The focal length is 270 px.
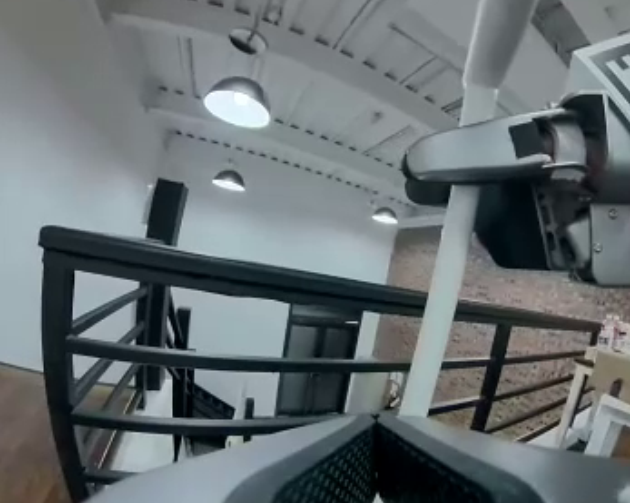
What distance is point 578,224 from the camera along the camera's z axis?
0.118m

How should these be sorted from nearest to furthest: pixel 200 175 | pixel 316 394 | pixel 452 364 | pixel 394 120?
pixel 452 364
pixel 394 120
pixel 200 175
pixel 316 394

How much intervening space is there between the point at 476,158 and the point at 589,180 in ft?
0.234

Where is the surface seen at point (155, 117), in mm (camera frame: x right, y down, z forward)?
(-2532, -2103, 3990)

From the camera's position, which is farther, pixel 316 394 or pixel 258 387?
pixel 316 394

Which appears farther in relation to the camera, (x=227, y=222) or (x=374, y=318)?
(x=374, y=318)

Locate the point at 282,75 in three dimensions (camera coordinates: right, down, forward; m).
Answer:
(-0.432, -2.026, 2.983)

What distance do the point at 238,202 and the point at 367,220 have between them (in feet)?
9.957

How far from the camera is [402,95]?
2.598 m

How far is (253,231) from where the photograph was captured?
581.6cm

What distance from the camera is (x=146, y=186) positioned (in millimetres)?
4637

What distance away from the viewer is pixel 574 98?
105 mm

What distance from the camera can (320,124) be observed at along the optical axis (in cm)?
397.4

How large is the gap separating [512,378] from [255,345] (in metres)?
5.101

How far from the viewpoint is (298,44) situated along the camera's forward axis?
226.0cm

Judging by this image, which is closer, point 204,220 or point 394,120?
point 394,120

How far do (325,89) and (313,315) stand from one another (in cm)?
486.2

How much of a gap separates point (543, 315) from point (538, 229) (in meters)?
1.298

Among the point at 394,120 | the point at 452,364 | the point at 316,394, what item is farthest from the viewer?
the point at 316,394

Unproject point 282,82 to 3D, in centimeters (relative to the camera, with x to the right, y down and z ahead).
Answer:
(-44.5, -202.2, 313.0)

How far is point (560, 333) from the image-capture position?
2.761m

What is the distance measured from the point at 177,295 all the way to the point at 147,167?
240.6 centimetres

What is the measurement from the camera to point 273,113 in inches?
155.42
